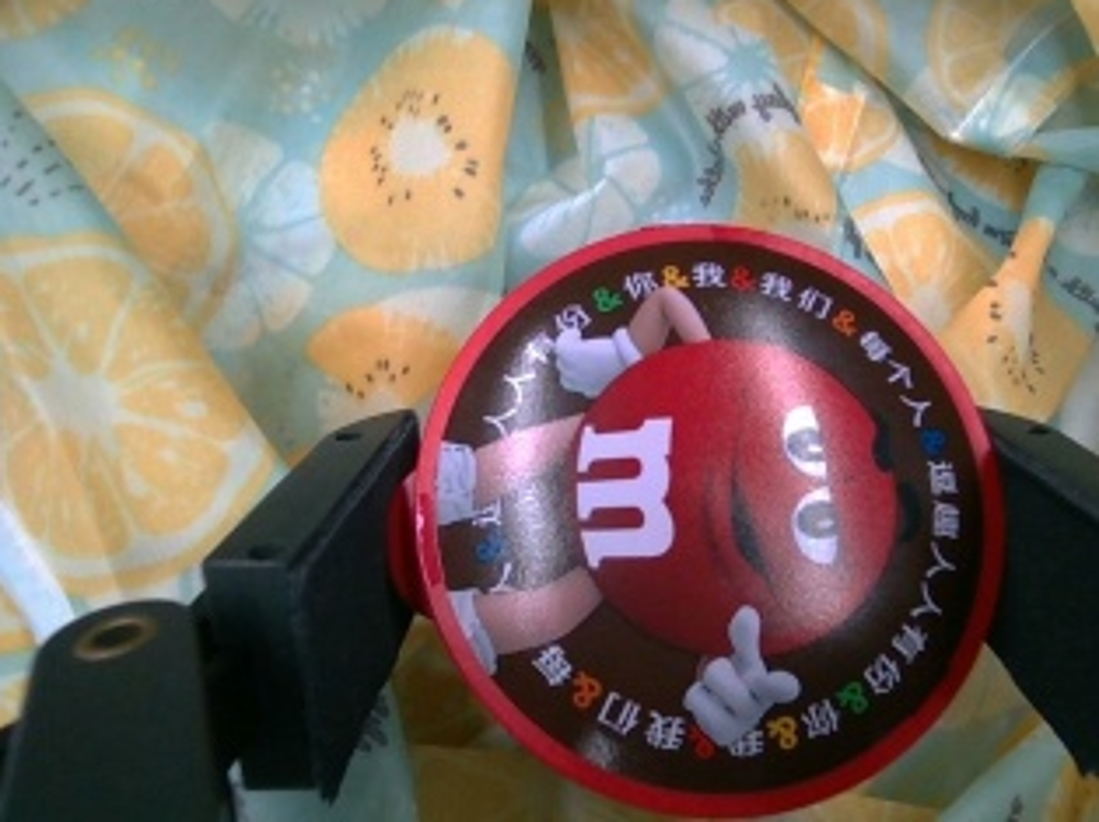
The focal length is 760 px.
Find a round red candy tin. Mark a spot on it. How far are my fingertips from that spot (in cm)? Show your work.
Where the fingertips would meet: pixel (678, 446), depth ≈ 11.2 cm
Round red candy tin: pixel (708, 491), depth ≈ 8.2 cm
Forward = object depth - fingertip depth = 8.2 - 11.2 = -3.0 cm
Right of the fingertips ≈ 0.1 cm
Down from the fingertips ≈ 0.3 cm
Total distance = √(forward² + right² + down²) = √((-3.0)² + 0.1² + 0.3²) = 3.0 cm
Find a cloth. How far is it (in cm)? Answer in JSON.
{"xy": [267, 169], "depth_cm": 14.9}
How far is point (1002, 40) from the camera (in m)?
0.16
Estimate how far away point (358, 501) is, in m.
0.08
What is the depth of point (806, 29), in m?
0.16
